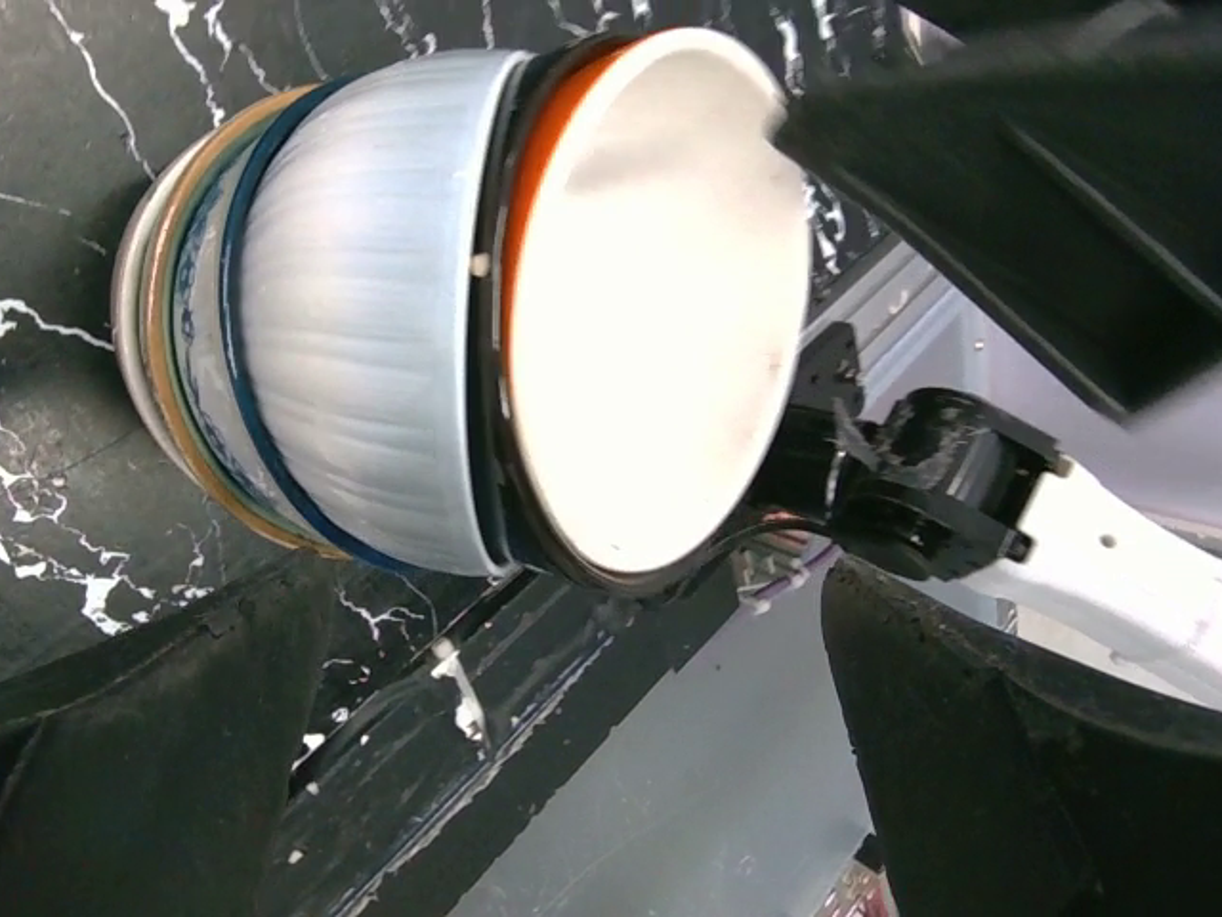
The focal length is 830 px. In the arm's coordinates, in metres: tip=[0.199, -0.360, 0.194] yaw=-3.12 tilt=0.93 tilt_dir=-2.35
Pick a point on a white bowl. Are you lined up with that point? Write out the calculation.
White bowl: pixel (361, 218)
Going straight down, the gripper lands at: (520, 542)
Offset right in the image ≈ -0.020 m
Offset up in the image ≈ 0.060 m
Image right, in the arm's axes = (cos(yaw), sin(yaw)) = (cos(-3.12), sin(-3.12)) = (-1.000, -0.022)
Image up, in the arm's axes = (-sin(yaw), cos(yaw)) = (0.022, -1.000)
Move = offset right × image right + offset up × image up = -0.020 × (-1.000, -0.022) + 0.060 × (0.022, -1.000) = (0.021, -0.060) m
Target = tip + move = (0.199, -0.360) + (0.021, -0.060) = (0.220, -0.420) m
Distance to move = √(0.021² + (-0.060)²) = 0.064 m
Lined up (within 0.02 m)? 0.064 ≥ 0.02, so no
